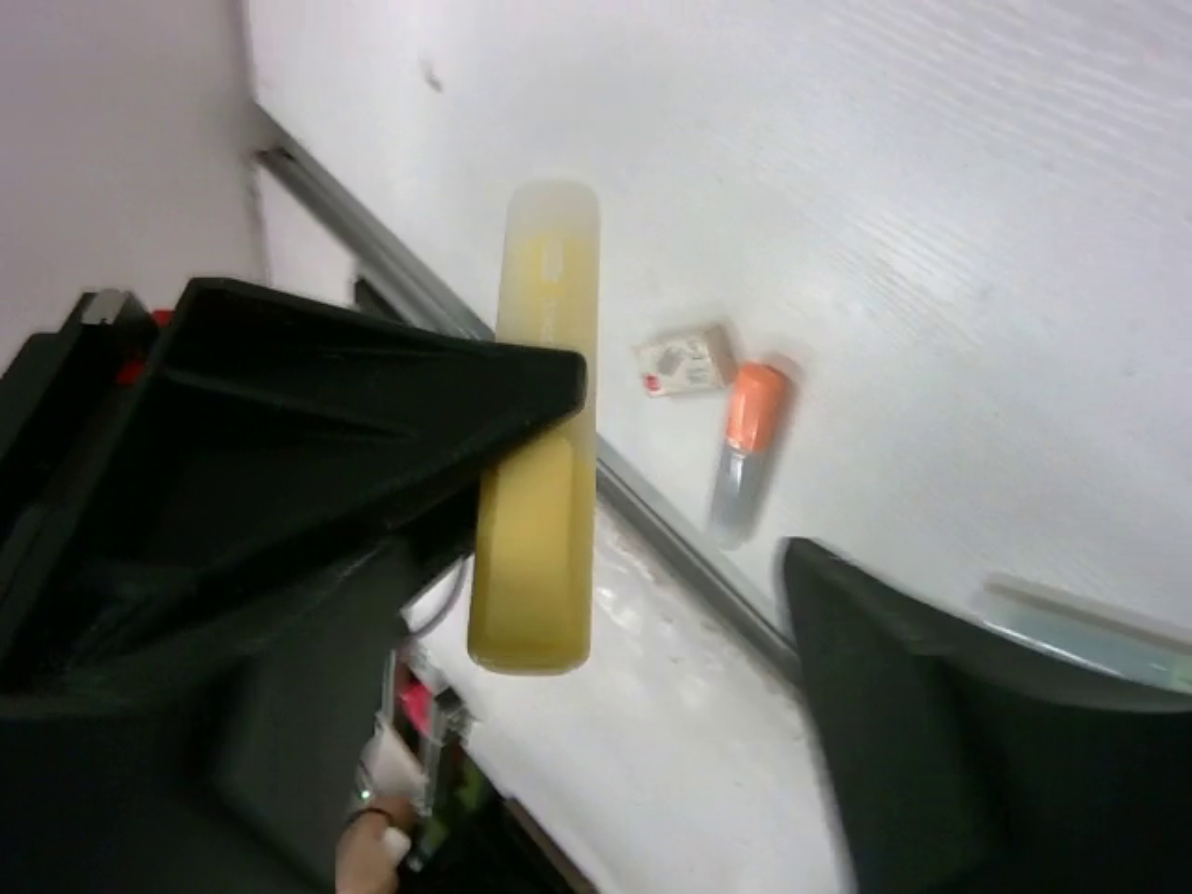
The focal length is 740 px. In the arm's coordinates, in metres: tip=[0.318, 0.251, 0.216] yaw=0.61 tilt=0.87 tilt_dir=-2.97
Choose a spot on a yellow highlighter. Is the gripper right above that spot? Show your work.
Yellow highlighter: pixel (531, 585)
Going straight down, the gripper lands at: (589, 546)
Error right in the image ≈ 0.003 m
Error up in the image ≈ 0.000 m
Image right, in the arm's axes = (cos(yaw), sin(yaw)) = (cos(0.61), sin(0.61)) = (0.820, 0.573)
Image up, in the arm's axes = (-sin(yaw), cos(yaw)) = (-0.573, 0.820)
Move = error right × image right + error up × image up = 0.003 × (0.820, 0.573) + 0.000 × (-0.573, 0.820) = (0.002, 0.002) m
Goal = tip + move = (0.318, 0.251) + (0.002, 0.002) = (0.320, 0.253) m
Length of the move = √(0.002² + 0.002²) = 0.003 m
Lined up (within 0.02 m)? 0.003 < 0.02, so yes
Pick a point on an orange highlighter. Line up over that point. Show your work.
Orange highlighter: pixel (758, 390)
Going straight down, the gripper lands at: (589, 546)
Error right in the image ≈ -0.092 m (measured in the arm's xy plane; from this camera angle, the point appears right of the landing spot)
Error up in the image ≈ -0.062 m (measured in the arm's xy plane; from this camera angle, the point appears above the landing spot)
Image right, in the arm's axes = (cos(yaw), sin(yaw)) = (cos(0.61), sin(0.61)) = (0.820, 0.573)
Image up, in the arm's axes = (-sin(yaw), cos(yaw)) = (-0.573, 0.820)
Move = error right × image right + error up × image up = -0.092 × (0.820, 0.573) + (-0.062) × (-0.573, 0.820) = (-0.040, -0.104) m
Goal = tip + move = (0.318, 0.251) + (-0.040, -0.104) = (0.278, 0.147) m
Length of the move = √((-0.040)² + (-0.104)²) = 0.111 m
Lined up to begin with (within 0.02 m)? 0.111 ≥ 0.02, so no
